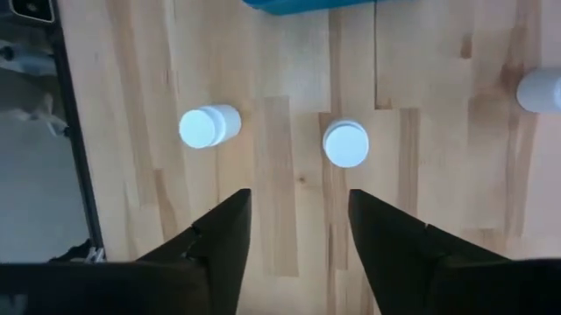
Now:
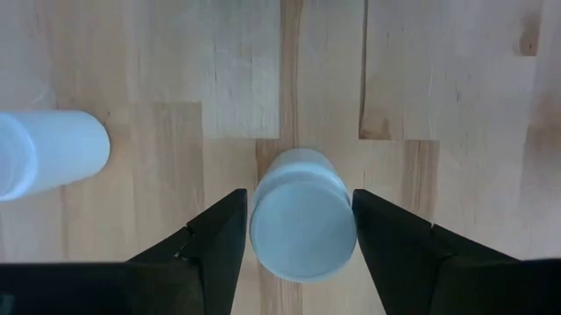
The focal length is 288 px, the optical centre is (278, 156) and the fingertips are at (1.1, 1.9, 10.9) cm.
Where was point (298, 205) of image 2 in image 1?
[346, 136]
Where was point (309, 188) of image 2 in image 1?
[349, 128]
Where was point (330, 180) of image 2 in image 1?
[359, 126]
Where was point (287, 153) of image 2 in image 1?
[336, 119]
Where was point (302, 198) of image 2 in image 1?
[348, 133]
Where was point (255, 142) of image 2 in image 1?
[318, 114]
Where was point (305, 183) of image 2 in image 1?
[347, 126]
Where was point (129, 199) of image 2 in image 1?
[251, 150]
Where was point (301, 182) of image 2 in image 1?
[346, 126]
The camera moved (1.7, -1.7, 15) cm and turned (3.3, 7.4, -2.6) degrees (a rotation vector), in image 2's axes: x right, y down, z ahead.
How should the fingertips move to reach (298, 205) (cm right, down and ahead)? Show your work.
Same point in image 1: (346, 136)
Lens distortion: small
With the camera's turn undone = (346, 136) rotated by (-3.3, -7.4, 2.6) degrees = (308, 155)
Disparity in y = 155 - 205 = -50 px
Pixels from centre = 155 - 156 = -1 px
Depth = (focal length · move down - pixels from centre · move ahead) / disparity = (288 · (-1.7) - (-1) · 15) / (-50) = (-489.6 - (-15)) / (-50) = -474.6 / (-50) = 9.5 cm
Right of the camera = (x - centre x) · depth / focal length = (298 - 278) · 9.5 / 288 = 0.7 cm
Down from the camera = (y - centre y) · depth / focal length = (205 - 156) · 9.5 / 288 = 1.6 cm
From the fingertips = (right, down, depth) - fingertips = (0.7, 1.6, 9.5) - (1.1, 1.9, 10.9) = (-0.4, -0.3, -1.4) cm
Would closing now pinch that exact spot? yes
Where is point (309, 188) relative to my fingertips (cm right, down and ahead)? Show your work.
Same point in image 1: (349, 128)
Lens distortion: small
With the camera's turn undone = (349, 128) rotated by (-3.3, -7.4, 2.6) degrees = (311, 147)
Disparity in y = 147 - 188 = -41 px
Pixels from centre = 147 - 156 = -9 px
Depth = (focal length · move down - pixels from centre · move ahead) / disparity = (288 · (-1.7) - (-9) · 15) / (-41) = (-489.6 - (-135)) / (-41) = -354.6 / (-41) = 8.6 cm
Right of the camera = (x - centre x) · depth / focal length = (309 - 278) · 8.6 / 288 = 0.9 cm
Down from the camera = (y - centre y) · depth / focal length = (188 - 156) · 8.6 / 288 = 1.0 cm
From the fingertips = (right, down, depth) - fingertips = (0.9, 1.0, 8.6) - (1.1, 1.9, 10.9) = (-0.2, -0.9, -2.3) cm
Would closing now pinch that exact spot? maybe
